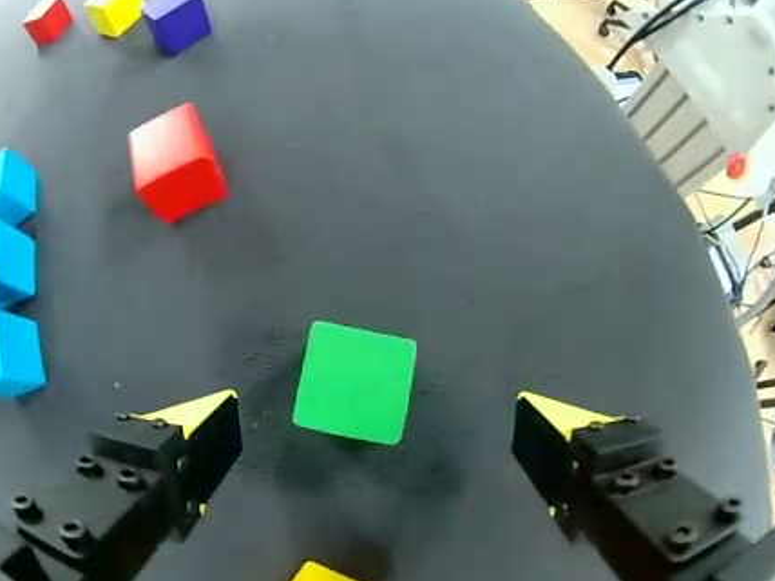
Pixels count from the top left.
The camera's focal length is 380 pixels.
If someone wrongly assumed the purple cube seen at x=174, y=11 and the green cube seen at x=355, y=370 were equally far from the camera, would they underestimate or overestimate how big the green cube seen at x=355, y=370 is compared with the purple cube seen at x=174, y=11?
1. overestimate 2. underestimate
1
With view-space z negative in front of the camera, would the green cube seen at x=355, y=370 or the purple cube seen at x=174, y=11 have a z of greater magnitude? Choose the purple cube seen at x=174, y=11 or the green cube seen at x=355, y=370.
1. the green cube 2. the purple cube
2
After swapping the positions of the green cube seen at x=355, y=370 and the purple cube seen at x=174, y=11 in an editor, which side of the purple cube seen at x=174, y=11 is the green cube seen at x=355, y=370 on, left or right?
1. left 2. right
1
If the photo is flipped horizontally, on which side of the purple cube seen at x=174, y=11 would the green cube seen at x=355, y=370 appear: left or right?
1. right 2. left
2
